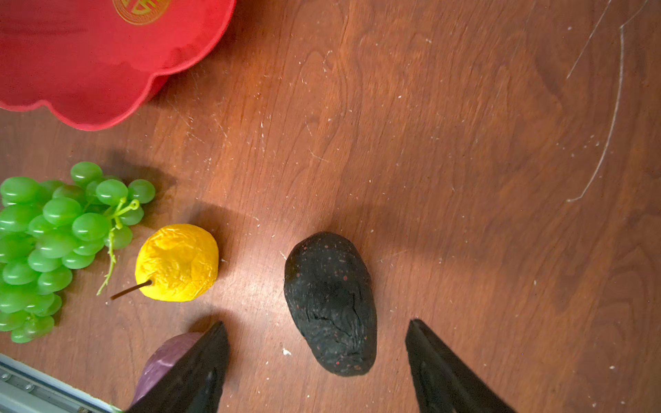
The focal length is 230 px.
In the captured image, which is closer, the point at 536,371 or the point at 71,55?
the point at 536,371

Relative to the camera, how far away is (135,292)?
214 mm

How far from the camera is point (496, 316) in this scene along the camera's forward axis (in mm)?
172

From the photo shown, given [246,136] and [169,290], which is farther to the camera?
[246,136]

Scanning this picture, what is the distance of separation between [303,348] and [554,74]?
0.882 ft

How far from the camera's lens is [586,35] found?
0.16 m

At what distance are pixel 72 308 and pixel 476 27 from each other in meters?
0.42

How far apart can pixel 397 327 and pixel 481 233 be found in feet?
0.30

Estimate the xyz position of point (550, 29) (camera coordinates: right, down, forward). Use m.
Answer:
(0.165, -0.113, 0.163)

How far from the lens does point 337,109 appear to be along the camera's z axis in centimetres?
18.5

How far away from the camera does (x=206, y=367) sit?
0.239ft

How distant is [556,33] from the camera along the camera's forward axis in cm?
16.3

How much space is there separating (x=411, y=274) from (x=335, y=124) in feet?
0.41

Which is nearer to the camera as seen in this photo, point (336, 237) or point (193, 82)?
point (336, 237)

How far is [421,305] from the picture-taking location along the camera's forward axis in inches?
7.07

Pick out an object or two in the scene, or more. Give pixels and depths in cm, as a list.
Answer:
- avocado [329, 304]: 13.0 cm
- lemon [176, 262]: 15.3 cm
- purple fruit [164, 357]: 16.6 cm

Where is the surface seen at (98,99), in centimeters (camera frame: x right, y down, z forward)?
(-17.1, -7.5, 18.2)

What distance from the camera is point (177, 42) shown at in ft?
0.66
